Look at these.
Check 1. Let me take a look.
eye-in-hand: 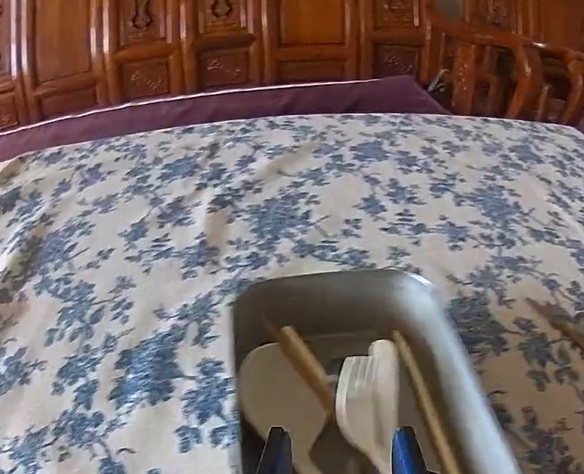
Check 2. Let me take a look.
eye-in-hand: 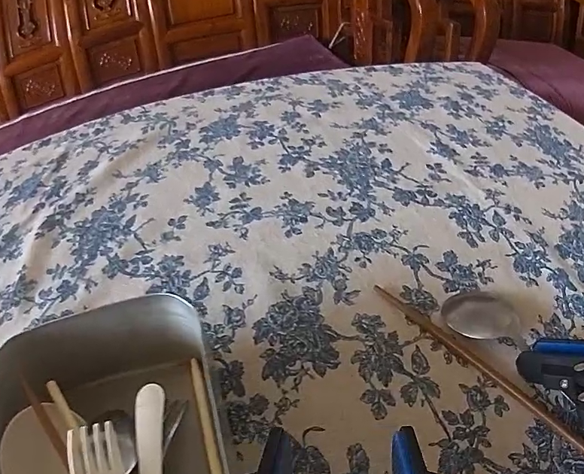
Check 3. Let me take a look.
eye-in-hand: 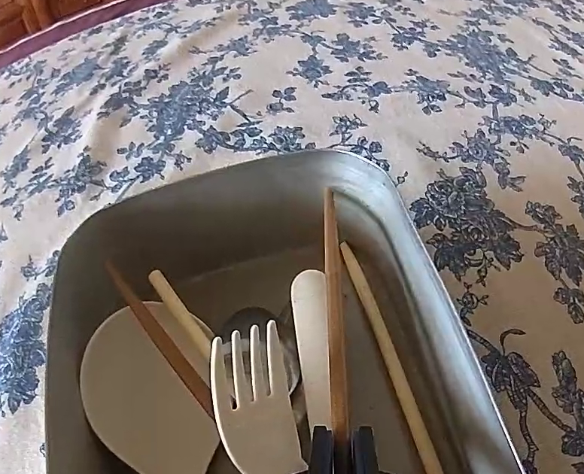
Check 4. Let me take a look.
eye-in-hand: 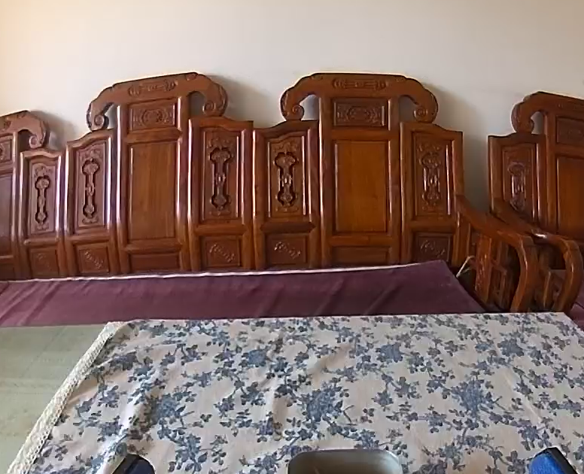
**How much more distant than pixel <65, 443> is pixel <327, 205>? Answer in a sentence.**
The depth offset of pixel <327, 205> relative to pixel <65, 443> is 98.7 cm.

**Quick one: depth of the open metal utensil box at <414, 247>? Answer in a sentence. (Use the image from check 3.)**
The camera sees the open metal utensil box at <414, 247> at a depth of 14.4 cm.

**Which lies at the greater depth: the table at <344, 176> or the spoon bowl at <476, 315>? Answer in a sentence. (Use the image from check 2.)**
Between the spoon bowl at <476, 315> and the table at <344, 176>, the one that lies farther from the camera is the table.

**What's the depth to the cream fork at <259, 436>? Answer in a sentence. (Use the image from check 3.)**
The cream fork at <259, 436> lies at roughly 12.7 cm from the camera.

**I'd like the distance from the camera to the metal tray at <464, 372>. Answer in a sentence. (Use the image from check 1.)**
Relative to the camera, the metal tray at <464, 372> sits at a depth of 22.1 cm.

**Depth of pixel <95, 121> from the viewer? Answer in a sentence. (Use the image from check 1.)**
Pixel <95, 121> lies at roughly 109.8 cm from the camera.

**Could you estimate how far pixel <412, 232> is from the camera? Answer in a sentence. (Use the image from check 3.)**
The picture puts pixel <412, 232> at a depth of 14.3 cm.

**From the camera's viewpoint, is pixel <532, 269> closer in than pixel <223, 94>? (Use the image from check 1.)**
Yes

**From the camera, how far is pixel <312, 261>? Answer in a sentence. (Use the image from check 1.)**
Looking through the camera, pixel <312, 261> is about 38.6 cm away.

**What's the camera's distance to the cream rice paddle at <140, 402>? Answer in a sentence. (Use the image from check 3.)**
Relative to the camera, the cream rice paddle at <140, 402> sits at a depth of 14.2 cm.

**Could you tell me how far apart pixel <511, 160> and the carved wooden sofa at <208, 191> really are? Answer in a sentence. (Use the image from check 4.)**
Pixel <511, 160> and the carved wooden sofa at <208, 191> are 105.9 cm apart.

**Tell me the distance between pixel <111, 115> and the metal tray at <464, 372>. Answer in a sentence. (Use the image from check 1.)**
The estimated distance from the metal tray at <464, 372> to pixel <111, 115> is 114.0 cm.

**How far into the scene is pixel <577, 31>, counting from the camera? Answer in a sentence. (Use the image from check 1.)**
Measured from the camera, pixel <577, 31> is 123.7 cm away.

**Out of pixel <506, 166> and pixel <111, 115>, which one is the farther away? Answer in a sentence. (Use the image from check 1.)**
Given pixel <506, 166> and pixel <111, 115>, the farther one from the lens is pixel <111, 115>.

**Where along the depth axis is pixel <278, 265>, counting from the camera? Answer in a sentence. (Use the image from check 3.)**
Looking through the camera, pixel <278, 265> is about 19.9 cm away.

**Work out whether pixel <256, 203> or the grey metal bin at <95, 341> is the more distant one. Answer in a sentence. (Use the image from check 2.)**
Between the grey metal bin at <95, 341> and pixel <256, 203>, the one that lies farther from the camera is pixel <256, 203>.

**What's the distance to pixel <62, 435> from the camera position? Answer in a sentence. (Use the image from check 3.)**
The distance between the lens and pixel <62, 435> is 11.7 cm.

